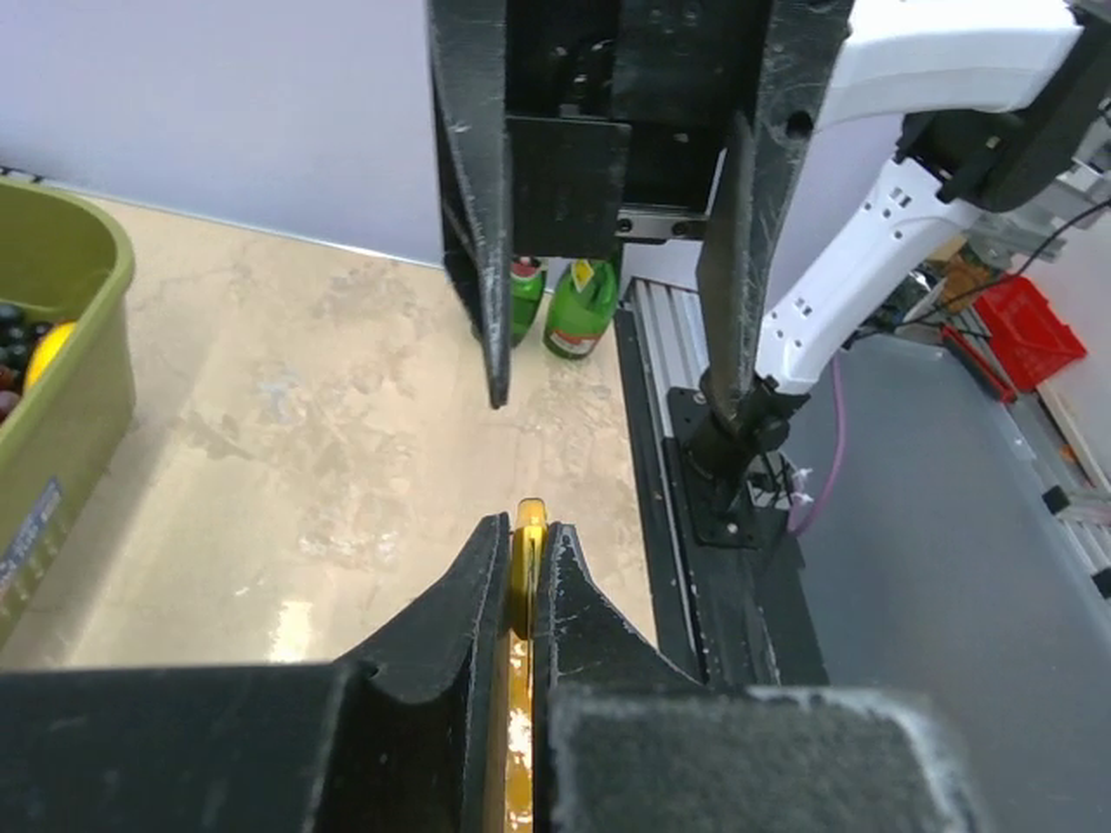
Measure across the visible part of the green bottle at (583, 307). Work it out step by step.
True span ≈ 6.2 cm
Opposite edges: (554, 296), (609, 318)
Apparent span = sqrt((609 - 554)^2 + (318 - 296)^2) = 59 px
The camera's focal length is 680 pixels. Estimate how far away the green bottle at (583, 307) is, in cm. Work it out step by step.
Distance = focal length * true span / apparent span = 680 * 6.2 / 59 = 71.5 cm
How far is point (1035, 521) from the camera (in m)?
0.809
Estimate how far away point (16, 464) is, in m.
0.352
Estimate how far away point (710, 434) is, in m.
0.662
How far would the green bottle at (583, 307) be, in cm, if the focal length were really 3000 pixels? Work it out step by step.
Distance = focal length * true span / apparent span = 3000 * 6.2 / 59 = 315.3 cm
